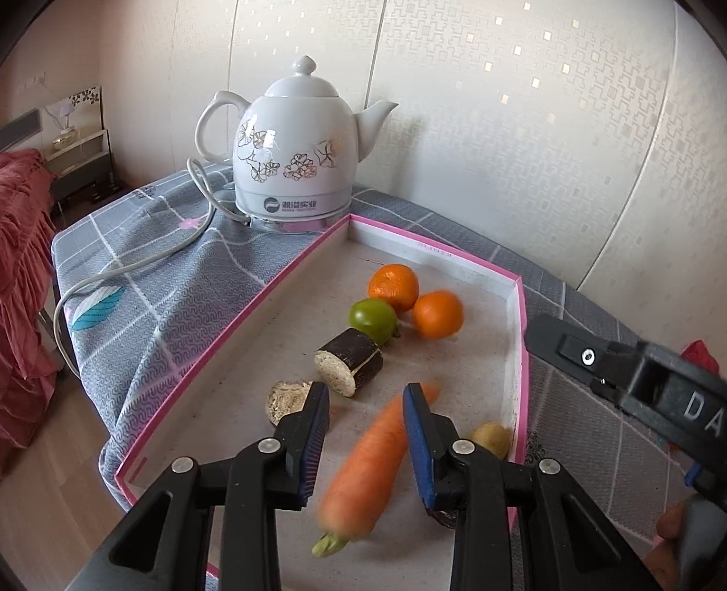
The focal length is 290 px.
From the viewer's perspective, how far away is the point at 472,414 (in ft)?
0.58

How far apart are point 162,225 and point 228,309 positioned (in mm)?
196

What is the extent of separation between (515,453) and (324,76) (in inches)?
21.33

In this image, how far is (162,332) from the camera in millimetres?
156

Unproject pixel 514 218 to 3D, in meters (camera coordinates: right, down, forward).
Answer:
(0.204, -0.107, 0.349)

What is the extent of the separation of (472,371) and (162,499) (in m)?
0.21

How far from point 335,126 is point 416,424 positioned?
11.16 inches

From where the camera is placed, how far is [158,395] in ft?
0.44

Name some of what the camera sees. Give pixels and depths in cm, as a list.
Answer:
- pink-rimmed white tray (517,324): 22.1 cm
- white floral kettle (298,158): 26.0 cm
- carrot (366,467): 12.0 cm
- small yellow fruit (491,438): 14.2 cm
- green fruit (372,319): 19.1 cm

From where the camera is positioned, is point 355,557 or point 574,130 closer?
point 355,557

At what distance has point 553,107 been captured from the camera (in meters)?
0.24

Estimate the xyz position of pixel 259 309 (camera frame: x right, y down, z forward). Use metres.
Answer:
(-0.072, 0.009, 0.192)

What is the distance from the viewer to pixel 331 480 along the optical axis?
13.4 cm

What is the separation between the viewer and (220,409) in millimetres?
153

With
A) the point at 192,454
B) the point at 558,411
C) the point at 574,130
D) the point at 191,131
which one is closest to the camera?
the point at 192,454

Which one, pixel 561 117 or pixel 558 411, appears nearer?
pixel 558 411

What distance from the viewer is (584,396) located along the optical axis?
7.76 inches

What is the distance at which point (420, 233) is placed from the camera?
13.61 inches
